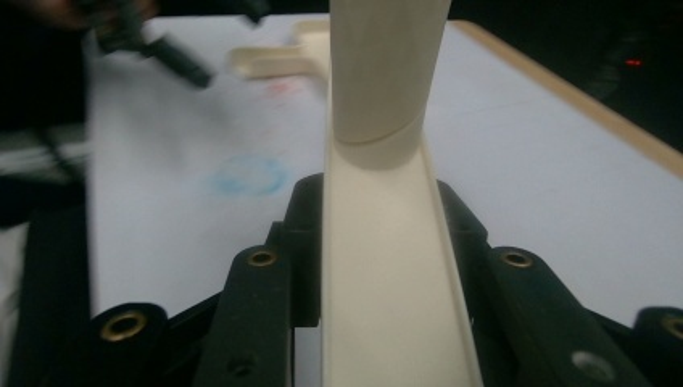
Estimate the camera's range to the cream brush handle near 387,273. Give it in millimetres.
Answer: 75 mm
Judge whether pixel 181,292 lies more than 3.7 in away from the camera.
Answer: Yes
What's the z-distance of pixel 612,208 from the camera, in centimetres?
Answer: 29.9 cm
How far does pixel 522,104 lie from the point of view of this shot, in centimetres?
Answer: 40.8 cm
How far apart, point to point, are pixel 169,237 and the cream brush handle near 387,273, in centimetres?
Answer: 18.7 cm
